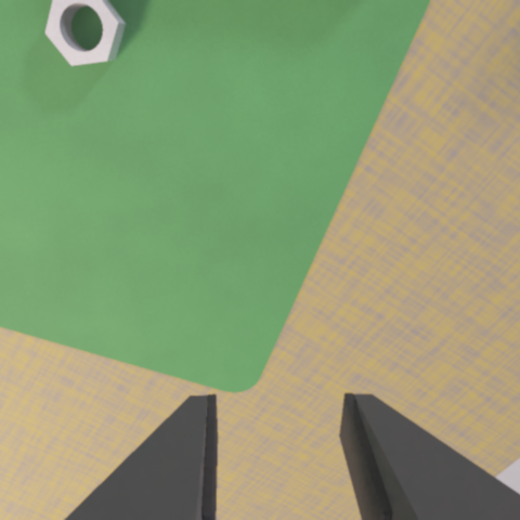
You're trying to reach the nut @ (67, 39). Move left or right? left
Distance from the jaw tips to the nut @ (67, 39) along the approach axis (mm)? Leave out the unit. 77
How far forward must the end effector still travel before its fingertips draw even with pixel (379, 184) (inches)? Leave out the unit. 3.1
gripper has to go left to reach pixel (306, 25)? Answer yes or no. no
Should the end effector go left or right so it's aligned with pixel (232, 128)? left
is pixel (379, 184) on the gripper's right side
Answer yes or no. yes
